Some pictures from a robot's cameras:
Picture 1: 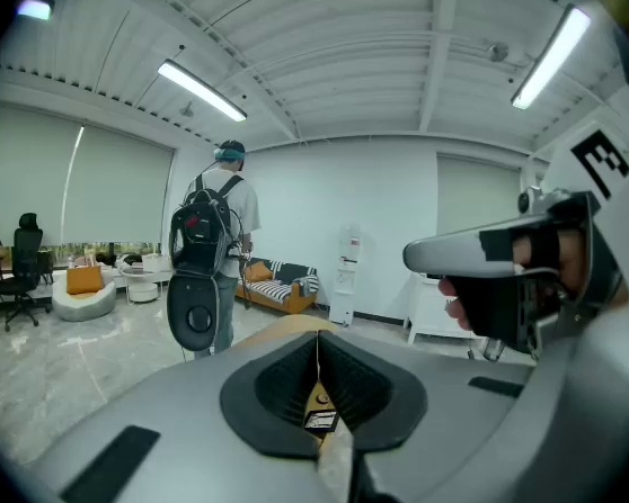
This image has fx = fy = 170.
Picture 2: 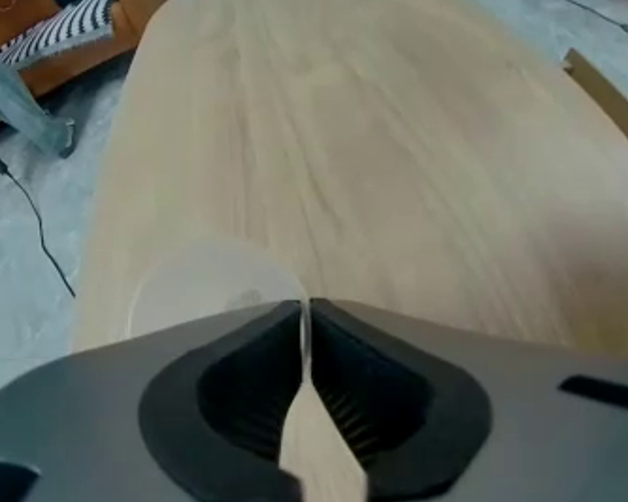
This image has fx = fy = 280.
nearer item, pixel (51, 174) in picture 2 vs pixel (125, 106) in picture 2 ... pixel (125, 106) in picture 2
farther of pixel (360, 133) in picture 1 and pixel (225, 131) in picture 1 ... pixel (225, 131) in picture 1
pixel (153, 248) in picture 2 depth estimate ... 0.6 feet
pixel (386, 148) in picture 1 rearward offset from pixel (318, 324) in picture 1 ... 2.9 feet
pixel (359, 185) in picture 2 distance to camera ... 0.6 feet
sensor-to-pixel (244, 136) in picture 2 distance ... 0.7 feet
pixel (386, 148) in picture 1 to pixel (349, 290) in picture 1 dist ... 6.5 feet
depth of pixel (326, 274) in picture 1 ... 7.8 feet
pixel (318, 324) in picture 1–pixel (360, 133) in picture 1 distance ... 7.8 feet
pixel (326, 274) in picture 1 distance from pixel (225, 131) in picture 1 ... 9.5 feet
